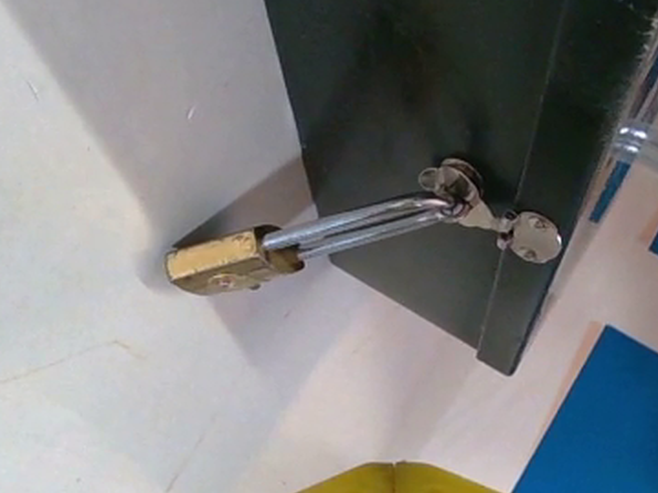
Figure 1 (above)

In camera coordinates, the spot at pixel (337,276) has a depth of 31.4 centimetres.
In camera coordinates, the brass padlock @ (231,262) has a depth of 17.8 centimetres.
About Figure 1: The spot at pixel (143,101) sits 15.1 centimetres from the camera.
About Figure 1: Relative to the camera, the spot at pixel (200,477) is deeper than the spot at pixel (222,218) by 9.4 centimetres.
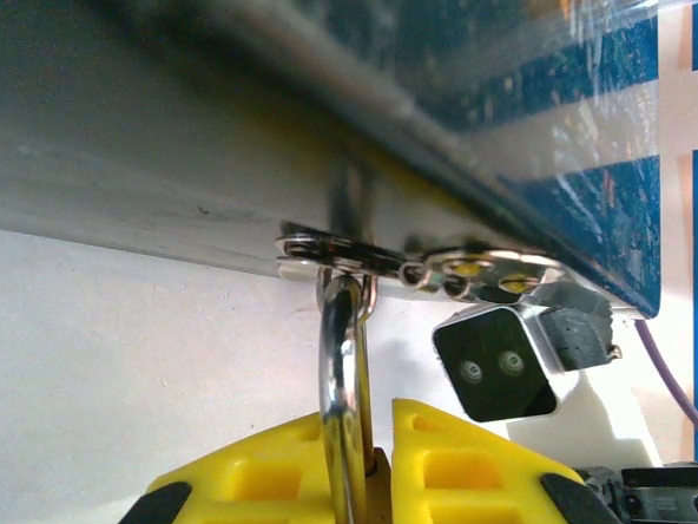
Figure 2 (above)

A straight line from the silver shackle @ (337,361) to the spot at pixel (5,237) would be 6.9 centimetres long.
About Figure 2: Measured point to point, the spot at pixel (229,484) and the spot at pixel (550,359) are 12.7 centimetres apart.
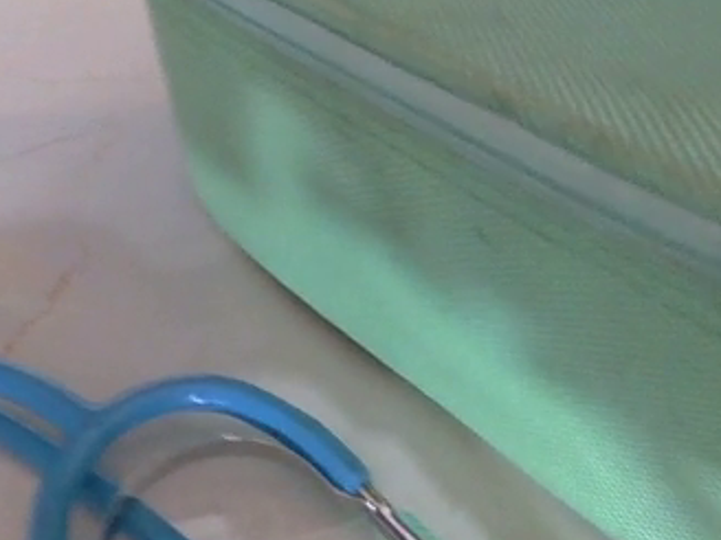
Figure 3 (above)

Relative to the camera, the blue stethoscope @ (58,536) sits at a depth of 16.8 centimetres.
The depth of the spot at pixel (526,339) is 15.7 centimetres.
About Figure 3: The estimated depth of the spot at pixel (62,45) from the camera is 32.9 centimetres.
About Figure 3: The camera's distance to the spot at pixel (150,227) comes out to 25.3 centimetres.
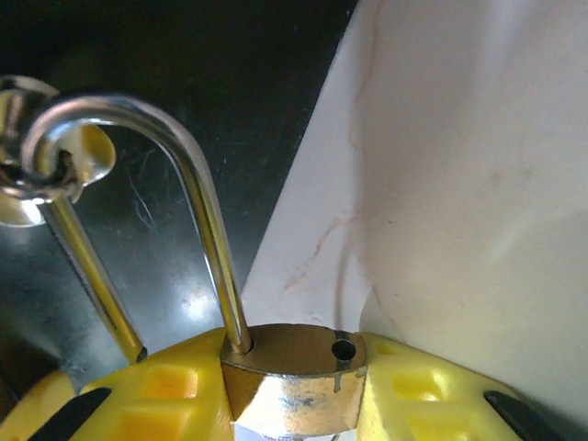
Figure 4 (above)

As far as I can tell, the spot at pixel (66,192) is 6.2 centimetres from the camera.
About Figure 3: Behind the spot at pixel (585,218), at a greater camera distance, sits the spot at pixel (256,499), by 5.3 centimetres.
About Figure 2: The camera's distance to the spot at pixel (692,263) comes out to 55.3 centimetres.
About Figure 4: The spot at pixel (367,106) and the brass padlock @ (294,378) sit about 5.6 centimetres from each other.
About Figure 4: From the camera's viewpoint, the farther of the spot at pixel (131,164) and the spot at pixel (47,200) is the spot at pixel (131,164).
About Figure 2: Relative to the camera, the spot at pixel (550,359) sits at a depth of 16.0 centimetres.
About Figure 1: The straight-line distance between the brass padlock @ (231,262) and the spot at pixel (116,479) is 9.7 centimetres.
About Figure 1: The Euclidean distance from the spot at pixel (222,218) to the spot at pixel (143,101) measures 5.7 centimetres.
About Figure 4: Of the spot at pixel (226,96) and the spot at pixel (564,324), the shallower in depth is the spot at pixel (564,324).
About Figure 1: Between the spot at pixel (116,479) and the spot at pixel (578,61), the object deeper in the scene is the spot at pixel (116,479).
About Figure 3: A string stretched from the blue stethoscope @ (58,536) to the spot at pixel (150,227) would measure 10.9 centimetres.
